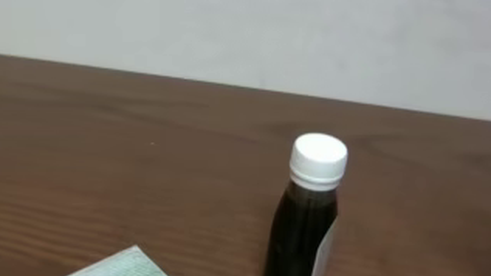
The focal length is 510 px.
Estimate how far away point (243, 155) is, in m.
0.483
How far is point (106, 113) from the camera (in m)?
0.548
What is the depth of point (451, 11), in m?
0.522
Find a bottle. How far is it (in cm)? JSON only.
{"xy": [299, 245], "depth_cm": 29.2}
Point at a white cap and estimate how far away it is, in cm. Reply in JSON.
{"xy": [319, 149], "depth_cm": 27.2}
